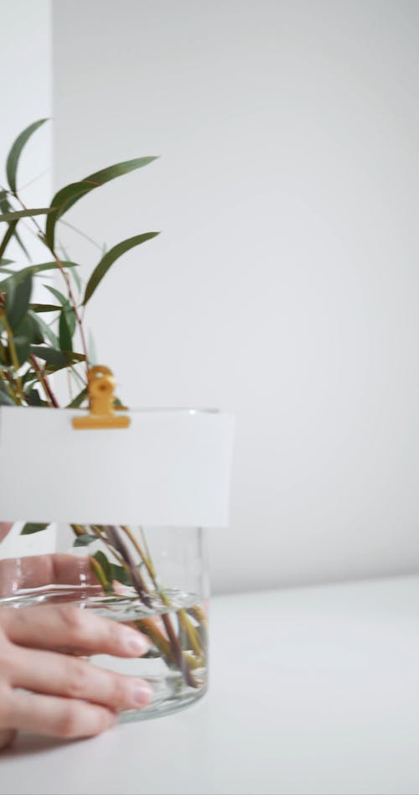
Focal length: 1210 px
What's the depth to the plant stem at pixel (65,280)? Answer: Roughly 26.7 inches.
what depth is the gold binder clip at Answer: Maybe 22.1 inches.
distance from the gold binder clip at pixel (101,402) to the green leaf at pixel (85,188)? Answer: Looks like 4.9 inches.
